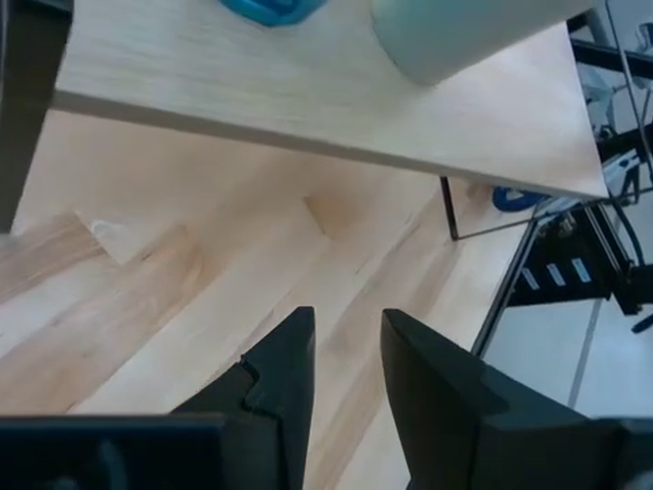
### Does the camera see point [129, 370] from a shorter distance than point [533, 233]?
Yes.

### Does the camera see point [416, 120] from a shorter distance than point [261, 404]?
No.

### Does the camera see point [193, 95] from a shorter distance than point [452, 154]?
Yes.

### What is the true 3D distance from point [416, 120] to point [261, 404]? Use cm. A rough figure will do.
18 cm.

